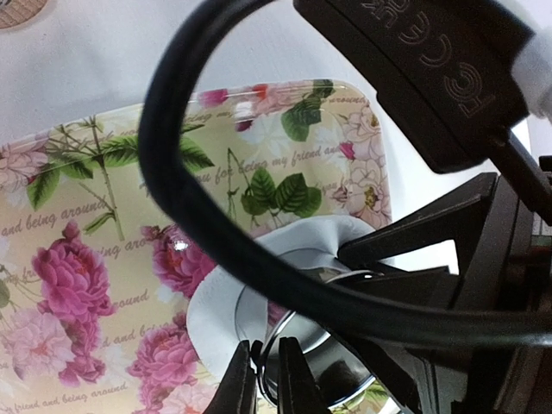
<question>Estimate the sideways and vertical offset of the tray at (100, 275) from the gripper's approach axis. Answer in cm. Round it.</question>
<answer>Left by 6 cm, up by 2 cm</answer>
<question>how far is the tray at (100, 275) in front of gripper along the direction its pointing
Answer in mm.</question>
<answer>Approximately 12 mm</answer>
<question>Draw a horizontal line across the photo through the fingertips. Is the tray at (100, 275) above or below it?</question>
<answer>Above</answer>
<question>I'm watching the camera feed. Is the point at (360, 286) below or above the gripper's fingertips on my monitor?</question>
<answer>Above</answer>
